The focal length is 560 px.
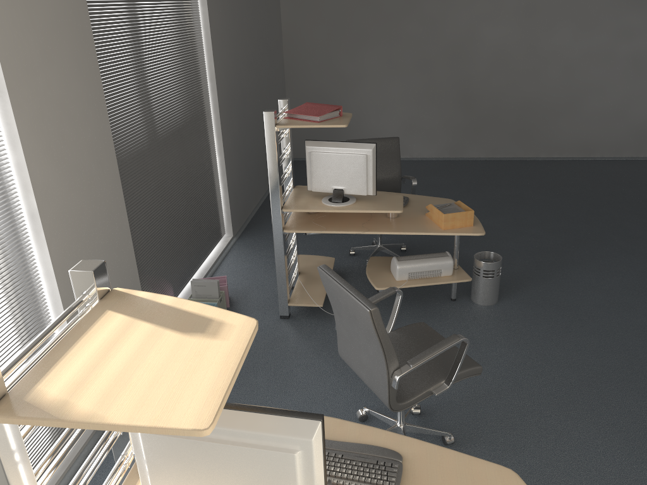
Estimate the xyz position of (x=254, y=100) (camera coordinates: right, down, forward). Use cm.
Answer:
(-79, -164, 644)

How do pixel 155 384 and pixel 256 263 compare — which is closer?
pixel 155 384

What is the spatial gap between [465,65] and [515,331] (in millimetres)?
4808

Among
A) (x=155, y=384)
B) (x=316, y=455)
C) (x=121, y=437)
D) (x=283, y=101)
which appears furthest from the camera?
(x=283, y=101)

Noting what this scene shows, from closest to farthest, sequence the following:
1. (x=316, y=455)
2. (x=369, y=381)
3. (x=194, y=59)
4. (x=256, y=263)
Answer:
(x=316, y=455) → (x=369, y=381) → (x=194, y=59) → (x=256, y=263)

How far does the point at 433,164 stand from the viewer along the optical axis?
7.99m

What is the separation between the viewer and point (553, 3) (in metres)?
7.21

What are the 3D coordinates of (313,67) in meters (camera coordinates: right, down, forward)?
(-0.14, -2.47, 7.93)

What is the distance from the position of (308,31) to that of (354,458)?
271 inches

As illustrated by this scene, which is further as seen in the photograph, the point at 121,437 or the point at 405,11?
the point at 405,11

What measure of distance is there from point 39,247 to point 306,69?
5.91 m

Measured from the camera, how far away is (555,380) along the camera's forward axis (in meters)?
3.47

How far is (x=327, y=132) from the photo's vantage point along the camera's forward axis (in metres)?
8.28

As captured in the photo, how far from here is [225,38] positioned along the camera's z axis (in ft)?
17.5

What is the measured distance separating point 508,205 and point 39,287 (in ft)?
16.6

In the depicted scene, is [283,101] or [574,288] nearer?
[283,101]

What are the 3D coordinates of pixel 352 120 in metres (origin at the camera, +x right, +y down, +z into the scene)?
(0.42, -1.78, 8.16)

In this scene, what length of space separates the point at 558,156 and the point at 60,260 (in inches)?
279

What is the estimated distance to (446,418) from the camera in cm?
320

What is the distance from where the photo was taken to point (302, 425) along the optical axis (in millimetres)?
1329

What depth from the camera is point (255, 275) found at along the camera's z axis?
16.3 feet

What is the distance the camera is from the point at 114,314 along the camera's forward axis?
1.48m

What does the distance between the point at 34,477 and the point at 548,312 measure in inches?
148
